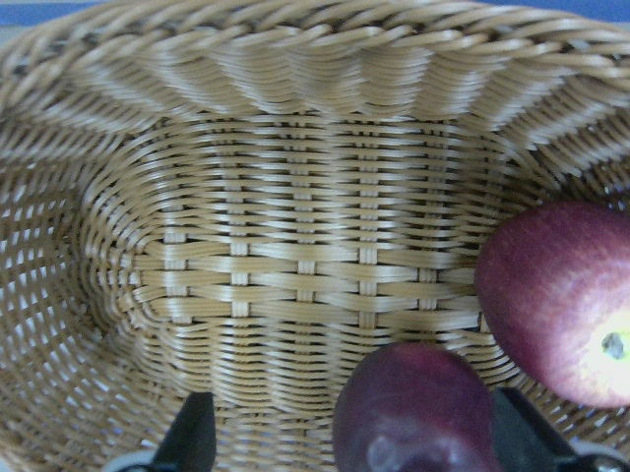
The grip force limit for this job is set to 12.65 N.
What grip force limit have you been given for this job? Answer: 12.65 N
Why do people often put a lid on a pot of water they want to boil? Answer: To trap heat so it boils faster
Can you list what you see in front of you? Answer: I see a woven basket, two dark red fruits that look like apples, and dark gripper fingers at the bottom edge.
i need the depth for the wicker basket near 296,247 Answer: It's about 0.228 metres away.
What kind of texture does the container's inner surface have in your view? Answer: A woven, wicker-like texture
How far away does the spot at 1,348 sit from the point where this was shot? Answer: Estimated at 0.214 metres.
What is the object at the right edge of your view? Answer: It is a round, dark reddish fruit with a pale spot, probably an apple.
